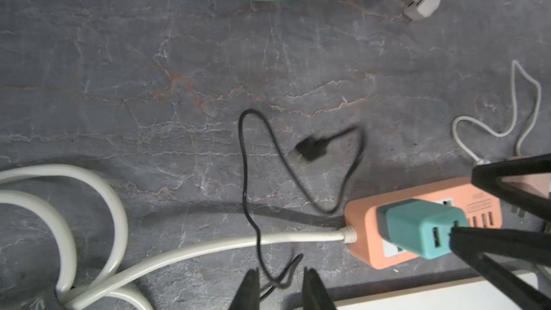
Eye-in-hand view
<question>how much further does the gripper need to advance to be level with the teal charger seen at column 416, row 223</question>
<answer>About 5.5 cm</answer>
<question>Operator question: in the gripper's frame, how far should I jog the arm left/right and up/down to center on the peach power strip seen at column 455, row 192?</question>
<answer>15.2 cm right and 3.7 cm down</answer>
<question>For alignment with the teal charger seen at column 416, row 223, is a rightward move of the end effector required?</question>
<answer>Yes</answer>
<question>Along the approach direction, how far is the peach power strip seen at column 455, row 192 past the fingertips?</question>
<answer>About 10.1 cm</answer>
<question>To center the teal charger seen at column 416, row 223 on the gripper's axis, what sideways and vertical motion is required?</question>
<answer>9.1 cm right and 2.5 cm down</answer>
